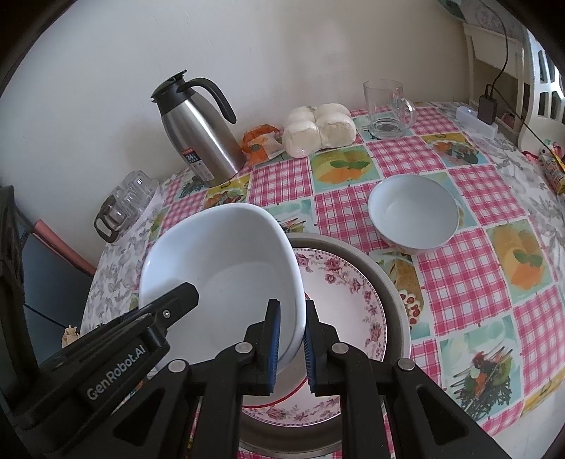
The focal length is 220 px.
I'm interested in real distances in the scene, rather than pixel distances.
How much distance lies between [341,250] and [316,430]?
18.3cm

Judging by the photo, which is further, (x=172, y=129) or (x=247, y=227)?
(x=172, y=129)

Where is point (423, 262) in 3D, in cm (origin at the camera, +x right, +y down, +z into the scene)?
(17.0, 1.7, 23.2)

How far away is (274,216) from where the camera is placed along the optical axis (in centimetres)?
35.3

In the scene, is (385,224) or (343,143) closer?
(385,224)

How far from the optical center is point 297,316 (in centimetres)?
9.8

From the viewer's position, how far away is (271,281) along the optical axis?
0.15 metres

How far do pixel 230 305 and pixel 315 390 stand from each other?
0.11 metres

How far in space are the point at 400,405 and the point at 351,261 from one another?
0.17 meters

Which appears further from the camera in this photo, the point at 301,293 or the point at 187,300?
the point at 187,300

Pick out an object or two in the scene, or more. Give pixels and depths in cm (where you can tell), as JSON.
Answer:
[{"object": "metal basin", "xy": [395, 317], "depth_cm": 16.6}, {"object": "flowered plate", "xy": [346, 304], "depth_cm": 21.0}, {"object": "smaller bowl", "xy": [415, 212], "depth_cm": 24.1}, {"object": "glass mug", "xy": [387, 108]}]

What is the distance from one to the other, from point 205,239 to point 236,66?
20.62 inches

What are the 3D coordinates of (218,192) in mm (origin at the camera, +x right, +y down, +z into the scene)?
(-153, -126, 458)

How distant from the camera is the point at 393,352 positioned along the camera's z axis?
6.07 inches

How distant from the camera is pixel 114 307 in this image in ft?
1.29

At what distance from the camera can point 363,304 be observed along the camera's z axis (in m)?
0.20

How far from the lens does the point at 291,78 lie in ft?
1.43

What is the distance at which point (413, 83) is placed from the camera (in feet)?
1.31
